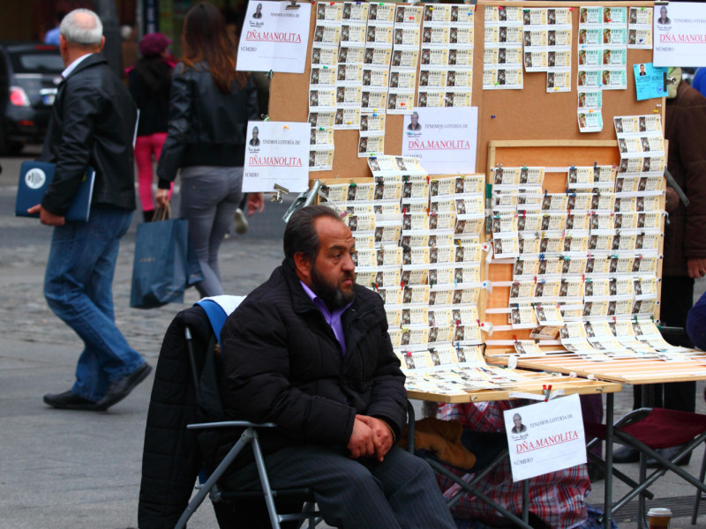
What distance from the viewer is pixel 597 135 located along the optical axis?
9.73 meters

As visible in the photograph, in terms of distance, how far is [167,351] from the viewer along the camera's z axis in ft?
25.5

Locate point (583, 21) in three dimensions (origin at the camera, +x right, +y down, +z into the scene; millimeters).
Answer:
(950, -1001, 9555)

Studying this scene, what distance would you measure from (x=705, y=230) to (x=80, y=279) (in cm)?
343

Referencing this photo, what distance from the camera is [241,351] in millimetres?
7328

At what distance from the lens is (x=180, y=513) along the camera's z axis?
776 centimetres

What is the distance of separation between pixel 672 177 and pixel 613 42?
1.46 m

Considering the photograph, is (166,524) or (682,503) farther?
(682,503)

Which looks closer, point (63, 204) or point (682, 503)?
point (682, 503)

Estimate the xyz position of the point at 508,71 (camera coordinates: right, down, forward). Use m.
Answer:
(0.63, -0.78, 9.35)

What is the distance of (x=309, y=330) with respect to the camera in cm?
754

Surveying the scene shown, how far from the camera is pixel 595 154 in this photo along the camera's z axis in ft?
31.8

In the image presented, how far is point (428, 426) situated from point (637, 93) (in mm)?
2002

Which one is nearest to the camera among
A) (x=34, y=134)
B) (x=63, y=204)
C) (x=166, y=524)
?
(x=166, y=524)

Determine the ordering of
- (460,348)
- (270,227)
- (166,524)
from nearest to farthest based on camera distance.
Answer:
(166,524), (460,348), (270,227)

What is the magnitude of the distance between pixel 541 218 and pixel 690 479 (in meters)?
1.39

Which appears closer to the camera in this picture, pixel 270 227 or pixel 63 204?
pixel 63 204

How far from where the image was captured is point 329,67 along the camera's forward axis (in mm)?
8656

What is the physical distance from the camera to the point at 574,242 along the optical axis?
962 cm

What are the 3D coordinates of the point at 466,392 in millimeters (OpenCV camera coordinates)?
(387, 439, 7930)

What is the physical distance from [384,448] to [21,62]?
106 feet

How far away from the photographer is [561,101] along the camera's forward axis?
378 inches

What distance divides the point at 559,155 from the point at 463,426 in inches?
48.8
